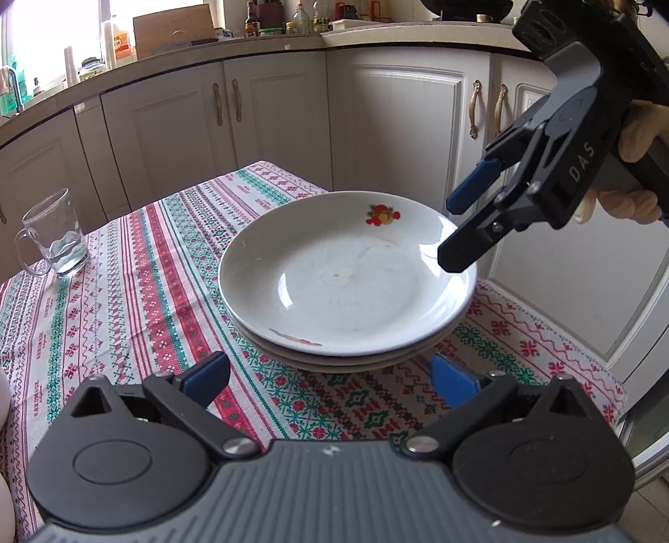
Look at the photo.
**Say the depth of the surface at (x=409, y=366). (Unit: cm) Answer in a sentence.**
From where the picture was taken, the surface at (x=409, y=366) is about 19.0cm away.

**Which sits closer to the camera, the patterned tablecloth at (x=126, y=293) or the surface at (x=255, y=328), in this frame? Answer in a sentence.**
Between the patterned tablecloth at (x=126, y=293) and the surface at (x=255, y=328), the one that comes first in depth is the surface at (x=255, y=328).

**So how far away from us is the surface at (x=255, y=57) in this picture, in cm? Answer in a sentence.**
The z-distance from the camera to the surface at (x=255, y=57) is 75.4cm.

